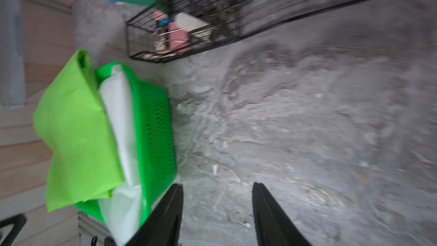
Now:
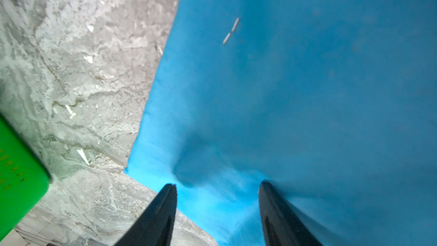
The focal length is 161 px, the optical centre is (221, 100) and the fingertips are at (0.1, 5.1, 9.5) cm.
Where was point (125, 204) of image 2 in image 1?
[226, 208]
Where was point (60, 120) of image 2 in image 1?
[214, 146]
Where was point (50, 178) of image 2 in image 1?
[173, 177]
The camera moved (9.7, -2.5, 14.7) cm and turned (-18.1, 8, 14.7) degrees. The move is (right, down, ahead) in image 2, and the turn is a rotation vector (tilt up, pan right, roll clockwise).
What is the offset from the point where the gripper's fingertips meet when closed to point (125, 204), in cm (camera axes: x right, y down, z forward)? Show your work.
Same point in image 1: (226, 208)
Lens distortion: small
Corrected for the turn = (226, 208) rotated by (18.1, -8, -14.7) degrees = (222, 144)
Disparity in x = 222 - 125 = 97 px
Pixels from centre = 222 - 221 = 1 px
Depth = (focal length * move right - pixels from centre * move ahead) / disparity = (161 * 9.7 - 1 * 14.7) / 97 = (1561.7 - 14.7) / 97 = 1547 / 97 = 15.9 cm
Right of the camera ~ -9.4 cm
Down from the camera ~ 9.6 cm
Offset = (right, down, depth) - fingertips = (-9.4, 9.6, 15.9) - (0.1, 5.1, 9.5) = (-9.5, 4.5, 6.4) cm
Would the fingertips close on that exact spot? no
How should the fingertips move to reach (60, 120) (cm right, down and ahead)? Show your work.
Same point in image 1: (214, 146)
Lens distortion: small
Corrected for the turn = (214, 146) rotated by (18.1, -8, -14.7) degrees = (197, 98)
Disparity in x = 197 - 60 = 137 px
Pixels from centre = 197 - 221 = -24 px
Depth = (focal length * move right - pixels from centre * move ahead) / disparity = (161 * 9.7 - (-24) * 14.7) / 137 = (1561.7 - (-352.8)) / 137 = 1914.5 / 137 = 14.0 cm
Right of the camera = (x - centre x) * depth / focal length = (60 - 221) * 14.0 / 161 = -14.0 cm
Down from the camera = (y - centre y) * depth / focal length = (120 - 100) * 14.0 / 161 = 1.7 cm
Offset = (right, down, depth) - fingertips = (-14.0, 1.7, 14.0) - (0.1, 5.1, 9.5) = (-14.1, -3.4, 4.5) cm
Would the fingertips close on that exact spot? no
